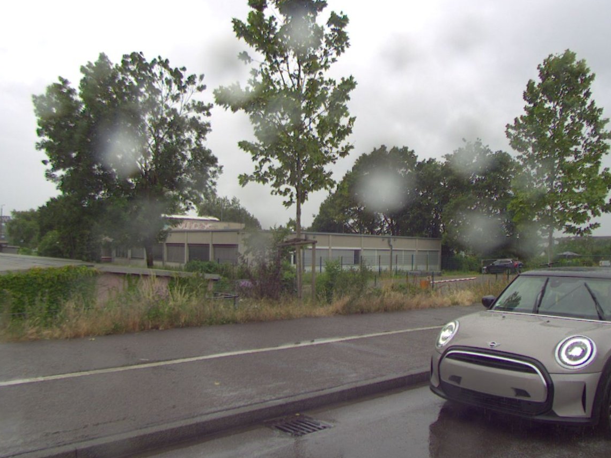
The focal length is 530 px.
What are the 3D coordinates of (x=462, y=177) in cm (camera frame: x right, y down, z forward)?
(1896, -595, 6488)

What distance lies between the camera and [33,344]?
22.9 feet

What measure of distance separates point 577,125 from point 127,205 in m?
23.7

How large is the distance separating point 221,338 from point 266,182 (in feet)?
16.3

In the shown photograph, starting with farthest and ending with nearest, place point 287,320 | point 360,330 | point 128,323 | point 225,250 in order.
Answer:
point 225,250 > point 287,320 > point 360,330 > point 128,323

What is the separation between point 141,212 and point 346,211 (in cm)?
4850

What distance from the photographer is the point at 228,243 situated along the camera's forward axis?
48.2m

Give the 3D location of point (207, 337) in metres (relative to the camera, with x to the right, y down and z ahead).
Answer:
(-1.49, 1.59, 8.05)

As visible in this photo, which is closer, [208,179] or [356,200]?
[208,179]

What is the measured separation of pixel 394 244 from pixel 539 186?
41275 millimetres

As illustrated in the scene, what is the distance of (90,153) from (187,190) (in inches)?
371

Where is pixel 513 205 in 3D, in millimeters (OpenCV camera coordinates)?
(7675, -816, 19833)

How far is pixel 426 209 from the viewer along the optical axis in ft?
244

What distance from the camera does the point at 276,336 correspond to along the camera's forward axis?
27.6 ft

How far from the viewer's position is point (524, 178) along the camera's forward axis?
20.3m

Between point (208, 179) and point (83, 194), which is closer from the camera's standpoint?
point (83, 194)

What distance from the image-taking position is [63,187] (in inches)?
1285

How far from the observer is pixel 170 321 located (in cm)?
914

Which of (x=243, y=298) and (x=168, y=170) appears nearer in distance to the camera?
(x=243, y=298)

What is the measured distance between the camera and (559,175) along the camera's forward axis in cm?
1950

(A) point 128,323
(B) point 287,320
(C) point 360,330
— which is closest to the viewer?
(A) point 128,323

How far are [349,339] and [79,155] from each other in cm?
2732

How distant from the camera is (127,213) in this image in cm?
3056
